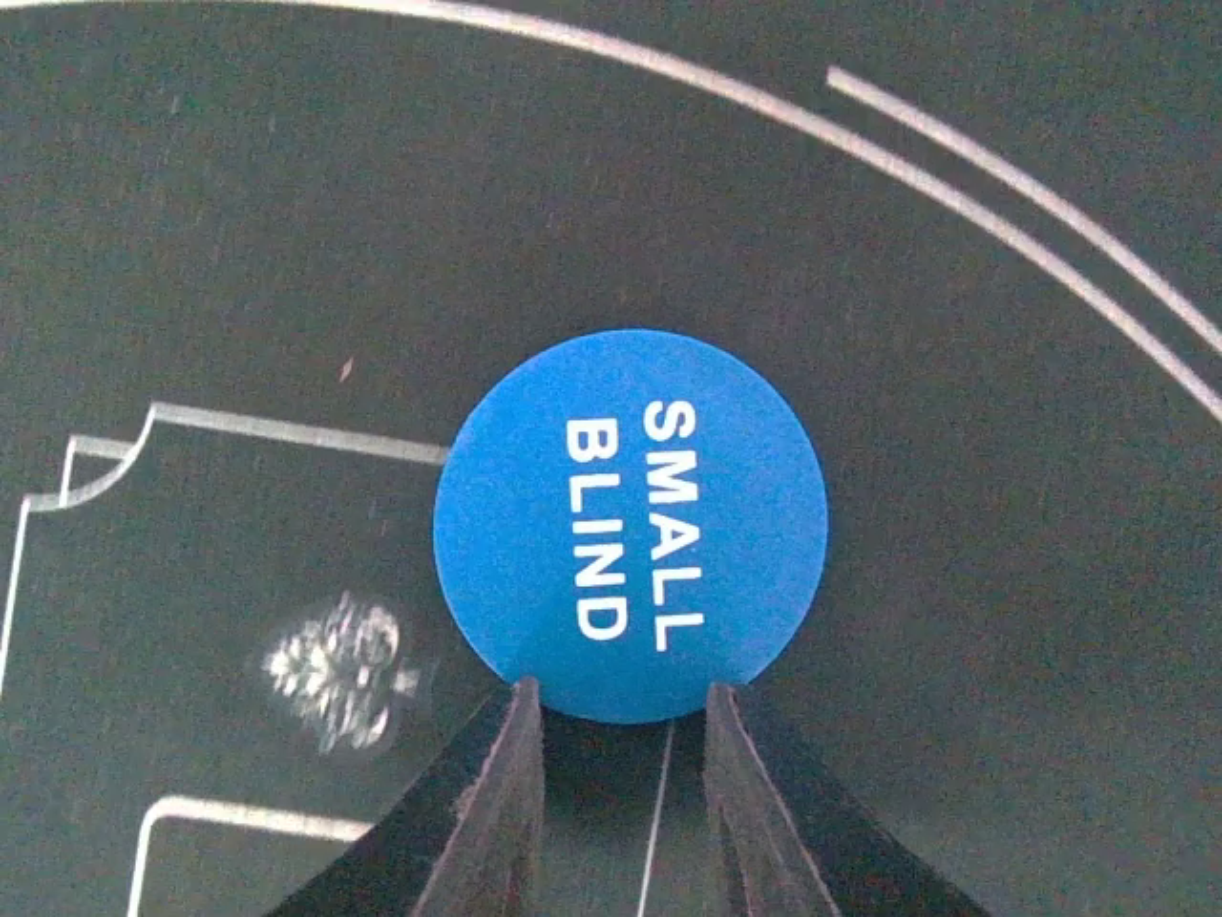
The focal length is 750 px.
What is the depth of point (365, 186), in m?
0.094
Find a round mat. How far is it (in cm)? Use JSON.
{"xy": [955, 633], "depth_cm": 9.7}
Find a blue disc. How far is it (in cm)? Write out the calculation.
Position in the image: (631, 526)
Edges: (451, 614), (808, 436)
Apparent size = sqrt((808 - 451)^2 + (614 - 436)^2) = 399 px
Physical size: about 4.7 cm
Distance from the camera = focal length * physical size / apparent size = 750 * 4.7 / 399 = 8.8 cm
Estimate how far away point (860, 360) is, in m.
0.096
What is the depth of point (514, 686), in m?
0.086
